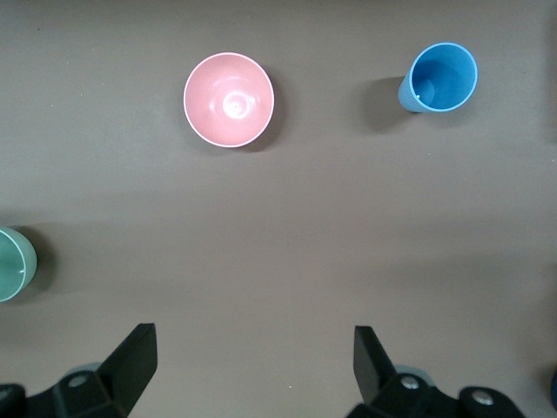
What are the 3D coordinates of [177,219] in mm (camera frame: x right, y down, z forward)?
(-178, 15, 580)

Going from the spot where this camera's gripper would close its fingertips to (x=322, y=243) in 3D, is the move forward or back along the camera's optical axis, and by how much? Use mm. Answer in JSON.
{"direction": "forward", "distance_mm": 402}

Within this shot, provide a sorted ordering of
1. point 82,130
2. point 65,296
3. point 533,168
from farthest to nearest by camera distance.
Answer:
point 65,296
point 82,130
point 533,168

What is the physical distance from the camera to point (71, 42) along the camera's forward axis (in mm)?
550

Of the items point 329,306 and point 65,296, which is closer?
point 329,306

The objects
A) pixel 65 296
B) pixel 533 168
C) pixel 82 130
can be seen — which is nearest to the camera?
pixel 533 168

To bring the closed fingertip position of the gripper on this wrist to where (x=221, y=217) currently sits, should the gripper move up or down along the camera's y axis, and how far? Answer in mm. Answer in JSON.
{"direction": "up", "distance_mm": 48}

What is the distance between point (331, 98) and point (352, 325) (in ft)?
1.251

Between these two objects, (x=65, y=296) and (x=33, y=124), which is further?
(x=65, y=296)

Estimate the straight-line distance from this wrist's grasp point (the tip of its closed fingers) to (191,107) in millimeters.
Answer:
422

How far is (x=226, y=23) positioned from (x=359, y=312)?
0.522 m

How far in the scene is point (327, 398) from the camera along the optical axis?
606 millimetres

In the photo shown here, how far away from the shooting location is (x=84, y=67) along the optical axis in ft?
1.821

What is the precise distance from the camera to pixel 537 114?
0.509 meters

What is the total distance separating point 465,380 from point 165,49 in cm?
75.4

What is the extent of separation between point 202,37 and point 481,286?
23.96 inches

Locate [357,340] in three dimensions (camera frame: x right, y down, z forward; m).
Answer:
(0.032, 0.055, 0.142)

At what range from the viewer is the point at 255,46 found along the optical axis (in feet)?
1.734

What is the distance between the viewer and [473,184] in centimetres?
53.2

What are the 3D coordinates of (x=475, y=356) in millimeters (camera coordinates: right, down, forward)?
(334, 251, 572)

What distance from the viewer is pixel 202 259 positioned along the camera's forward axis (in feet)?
1.924

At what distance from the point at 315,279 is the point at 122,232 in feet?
1.145

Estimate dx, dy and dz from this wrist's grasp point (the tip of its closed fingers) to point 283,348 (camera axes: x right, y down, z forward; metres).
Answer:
(0.015, 0.187, 0.435)

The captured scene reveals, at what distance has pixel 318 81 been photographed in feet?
1.734

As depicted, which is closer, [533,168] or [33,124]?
[533,168]

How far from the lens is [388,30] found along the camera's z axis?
509 mm

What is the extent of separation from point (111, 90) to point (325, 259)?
457 millimetres
